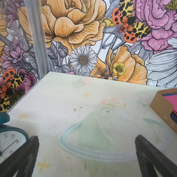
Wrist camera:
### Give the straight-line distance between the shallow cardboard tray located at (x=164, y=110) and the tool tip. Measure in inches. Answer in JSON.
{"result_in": 11.3}

